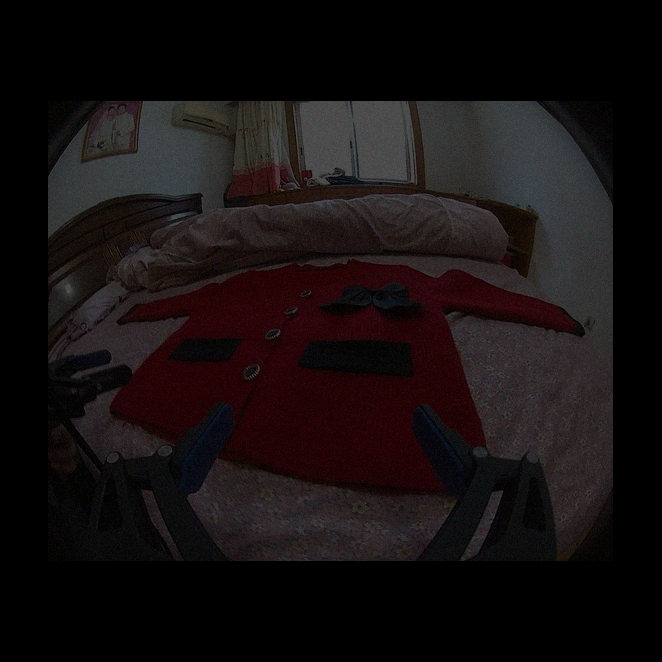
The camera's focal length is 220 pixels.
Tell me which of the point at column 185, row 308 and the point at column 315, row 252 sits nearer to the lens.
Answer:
the point at column 185, row 308
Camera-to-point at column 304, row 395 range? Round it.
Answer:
around 19 cm
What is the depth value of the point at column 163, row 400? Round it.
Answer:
around 20 cm
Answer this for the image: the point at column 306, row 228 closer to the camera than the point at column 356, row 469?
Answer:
no
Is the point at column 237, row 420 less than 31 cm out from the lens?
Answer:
yes
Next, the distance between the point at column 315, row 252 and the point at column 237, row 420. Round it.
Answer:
around 51 cm
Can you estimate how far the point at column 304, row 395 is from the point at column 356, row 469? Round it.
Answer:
around 8 cm
